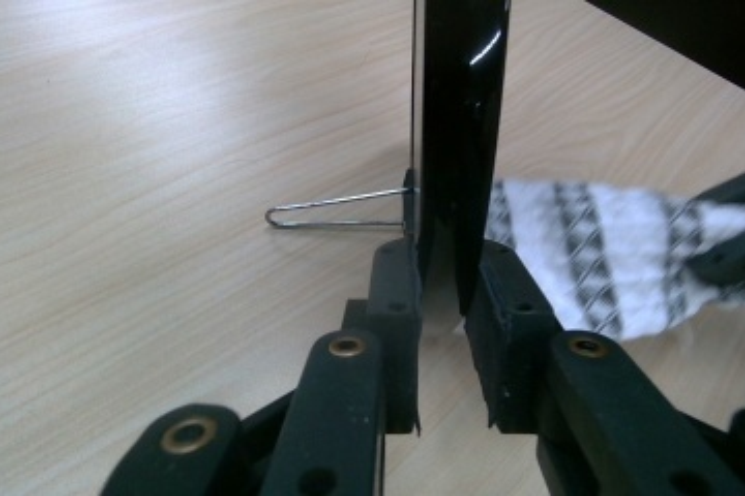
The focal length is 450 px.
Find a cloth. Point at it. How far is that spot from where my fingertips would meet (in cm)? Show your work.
Where the fingertips would meet: pixel (435, 278), depth ≈ 11.4 cm
Cloth: pixel (603, 240), depth ≈ 17.6 cm
Forward = object depth - fingertip depth = 17.6 - 11.4 = 6.2 cm
Right of the fingertips ≈ 7.1 cm
Down from the fingertips ≈ -1.0 cm
Distance = √(forward² + right² + down²) = √(6.2² + 7.1² + (-1.0)²) = 9.5 cm
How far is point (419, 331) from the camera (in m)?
0.077
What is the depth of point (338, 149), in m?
0.274
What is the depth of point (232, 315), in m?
0.198
